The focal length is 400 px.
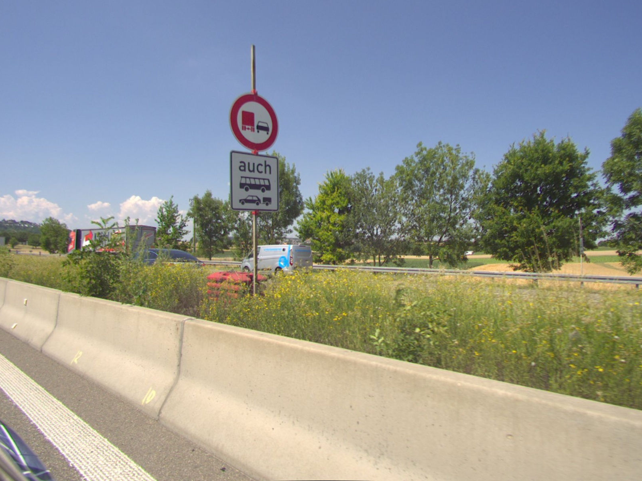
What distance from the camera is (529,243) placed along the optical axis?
844 inches

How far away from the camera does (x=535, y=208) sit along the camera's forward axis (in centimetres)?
2146

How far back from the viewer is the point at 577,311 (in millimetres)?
2489

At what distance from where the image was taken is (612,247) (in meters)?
19.9

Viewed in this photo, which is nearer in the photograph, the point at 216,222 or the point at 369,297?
the point at 369,297

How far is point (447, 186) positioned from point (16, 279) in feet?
80.0

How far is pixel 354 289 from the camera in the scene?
17.8 metres

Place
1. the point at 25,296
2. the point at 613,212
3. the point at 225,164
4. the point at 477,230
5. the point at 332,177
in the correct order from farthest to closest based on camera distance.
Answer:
the point at 332,177, the point at 477,230, the point at 613,212, the point at 25,296, the point at 225,164

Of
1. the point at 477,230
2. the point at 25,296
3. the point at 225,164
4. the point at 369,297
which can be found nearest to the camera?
the point at 225,164

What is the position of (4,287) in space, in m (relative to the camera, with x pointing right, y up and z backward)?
(-6.41, -0.92, -8.21)

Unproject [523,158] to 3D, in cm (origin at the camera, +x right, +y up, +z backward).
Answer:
(1121, 442, -2194)

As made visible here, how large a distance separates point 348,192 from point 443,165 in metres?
7.87

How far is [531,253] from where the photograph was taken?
21118 millimetres

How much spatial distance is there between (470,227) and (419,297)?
11.4 metres

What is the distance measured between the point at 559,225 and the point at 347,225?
14.0 metres

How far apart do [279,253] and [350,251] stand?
31.0 feet

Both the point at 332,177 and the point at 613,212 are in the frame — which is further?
the point at 332,177

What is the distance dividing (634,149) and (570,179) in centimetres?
311

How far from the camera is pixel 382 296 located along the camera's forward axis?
14.4m

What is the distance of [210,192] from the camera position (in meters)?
45.2

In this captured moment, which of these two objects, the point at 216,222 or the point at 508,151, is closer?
the point at 508,151

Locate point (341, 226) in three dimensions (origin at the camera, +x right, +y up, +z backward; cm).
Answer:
(159, 106, -3070)

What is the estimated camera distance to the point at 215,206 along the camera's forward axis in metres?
45.0
